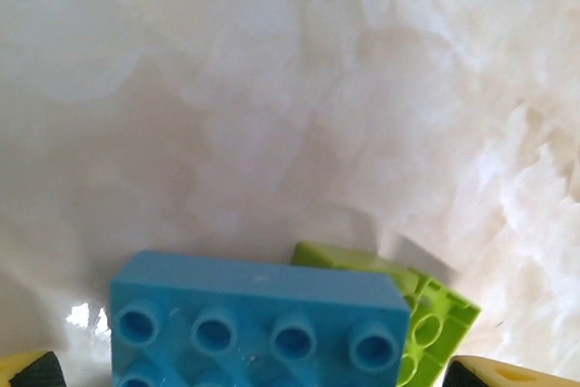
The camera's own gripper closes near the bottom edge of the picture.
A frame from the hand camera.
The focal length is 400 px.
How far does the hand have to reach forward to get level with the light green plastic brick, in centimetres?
4.4
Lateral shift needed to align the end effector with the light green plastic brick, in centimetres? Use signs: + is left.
-6.8
